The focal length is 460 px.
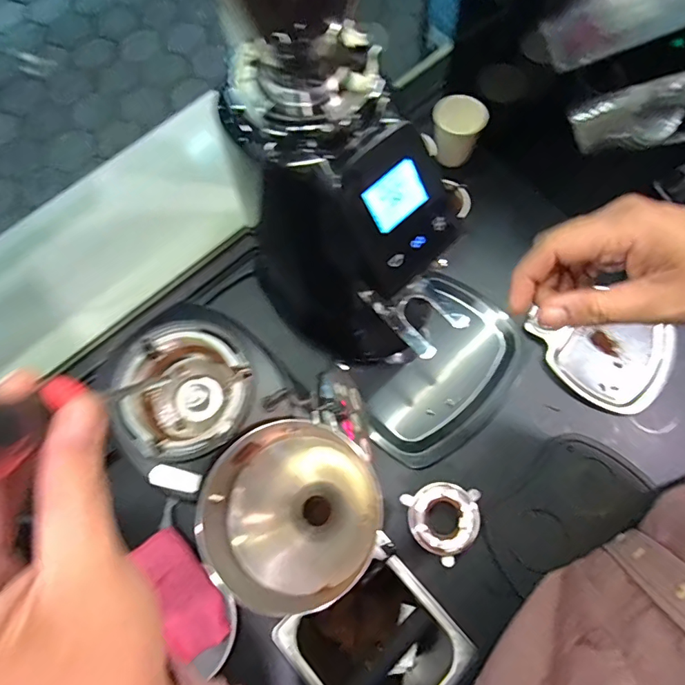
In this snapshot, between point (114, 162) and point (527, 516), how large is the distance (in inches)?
30.27

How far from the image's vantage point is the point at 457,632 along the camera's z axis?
512 millimetres

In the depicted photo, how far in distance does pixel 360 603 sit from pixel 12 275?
2.271 ft

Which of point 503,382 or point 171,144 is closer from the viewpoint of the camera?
point 503,382

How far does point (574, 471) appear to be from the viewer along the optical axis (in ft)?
1.84

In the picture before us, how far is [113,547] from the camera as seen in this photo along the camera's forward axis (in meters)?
0.18

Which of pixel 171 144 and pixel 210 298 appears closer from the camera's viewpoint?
pixel 210 298

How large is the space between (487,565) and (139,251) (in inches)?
27.34

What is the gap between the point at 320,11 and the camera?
0.939 feet

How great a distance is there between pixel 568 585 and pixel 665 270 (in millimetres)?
341

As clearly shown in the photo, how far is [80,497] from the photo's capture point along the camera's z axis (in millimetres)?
172

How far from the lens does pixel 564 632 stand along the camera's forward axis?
0.39 meters

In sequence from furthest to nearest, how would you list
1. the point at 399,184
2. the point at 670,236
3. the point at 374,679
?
the point at 374,679 > the point at 399,184 > the point at 670,236

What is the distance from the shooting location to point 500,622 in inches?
20.27

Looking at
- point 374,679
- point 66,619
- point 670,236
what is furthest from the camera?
point 374,679

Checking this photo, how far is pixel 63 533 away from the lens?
0.17m

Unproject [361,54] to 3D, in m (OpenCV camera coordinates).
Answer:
(0.013, -0.195, 0.319)

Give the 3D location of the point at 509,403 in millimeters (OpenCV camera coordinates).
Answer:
(218, 80, 597)

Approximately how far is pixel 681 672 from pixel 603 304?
0.21 meters

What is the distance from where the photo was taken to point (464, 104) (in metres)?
0.65

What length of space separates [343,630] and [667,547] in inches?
15.85

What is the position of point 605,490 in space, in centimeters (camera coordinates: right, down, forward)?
(31.6, 17.8, 54.7)

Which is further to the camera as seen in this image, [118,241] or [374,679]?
[118,241]
